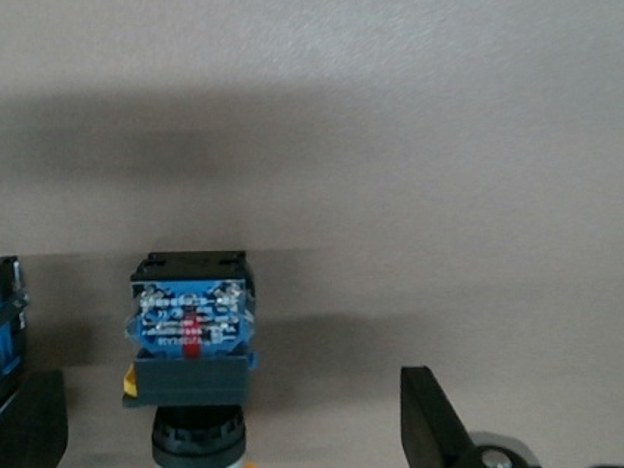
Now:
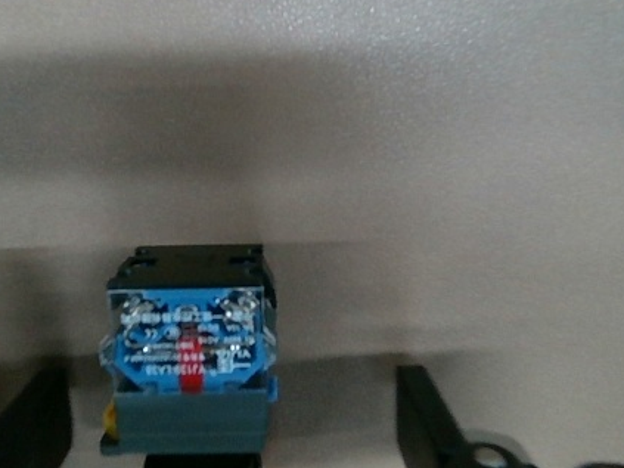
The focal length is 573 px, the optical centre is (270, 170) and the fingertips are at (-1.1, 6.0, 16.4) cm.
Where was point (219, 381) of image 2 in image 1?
[212, 350]
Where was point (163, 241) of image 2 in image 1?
[169, 246]
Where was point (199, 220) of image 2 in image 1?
[198, 230]
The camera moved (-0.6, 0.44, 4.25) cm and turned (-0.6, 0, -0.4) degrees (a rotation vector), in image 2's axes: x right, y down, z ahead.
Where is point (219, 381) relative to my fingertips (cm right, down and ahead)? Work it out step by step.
Match in image 1: (212, 350)
Lens distortion: small
Corrected for the turn = (212, 350) rotated by (0.6, 0, 0.4) degrees = (211, 343)
Shift in y = 343 - 381 = -38 px
Pixels from centre = 343 - 170 = 173 px
Depth = (focal length · move down - pixels from centre · move ahead) / shift = (573 · 0.44 - 173 · 4.25) / (-38) = (252.12 - 735.25) / (-38) = -483.13 / (-38) = 12.7 cm
Right of the camera = (x - centre x) · depth / focal length = (219 - 270) · 12.7 / 573 = -1.1 cm
Down from the camera = (y - centre y) · depth / focal length = (381 - 170) · 12.7 / 573 = 4.7 cm
From the fingertips = (right, down, depth) - fingertips = (-1.1, 4.7, 12.7) - (-1.1, 6.0, 16.4) = (0.0, -1.3, -3.7) cm
Would the fingertips close on that exact spot? maybe
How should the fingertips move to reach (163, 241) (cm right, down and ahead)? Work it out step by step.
Match in image 1: (169, 246)
Lens distortion: small
Corrected for the turn = (169, 246) rotated by (0.6, 0, 0.4) degrees = (169, 239)
Shift in x = 169 - 163 = 6 px, too small to triangulate
Depth by eye ≈ 14.5 cm
Right of the camera = (x - centre x) · depth / focal length = (163 - 270) · 14.5 / 573 = -2.7 cm
Down from the camera = (y - centre y) · depth / focal length = (241 - 170) · 14.5 / 573 = 1.8 cm
From the fingertips = (right, down, depth) - fingertips = (-2.7, 1.8, 14.5) - (-1.1, 6.0, 16.4) = (-1.6, -4.2, -1.9) cm
Would the fingertips close on that exact spot? no
